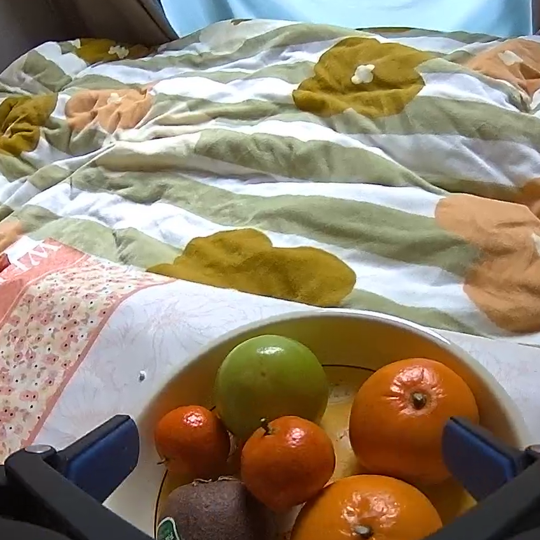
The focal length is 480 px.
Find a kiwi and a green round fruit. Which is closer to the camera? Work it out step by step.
Kiwi: at (207, 512), depth ≈ 17.8 cm
Green round fruit: at (270, 377), depth ≈ 20.8 cm
Depths: 17.8 < 20.8
Answer: kiwi
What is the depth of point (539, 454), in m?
0.086
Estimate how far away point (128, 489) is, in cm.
21.6
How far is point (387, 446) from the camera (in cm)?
18.7
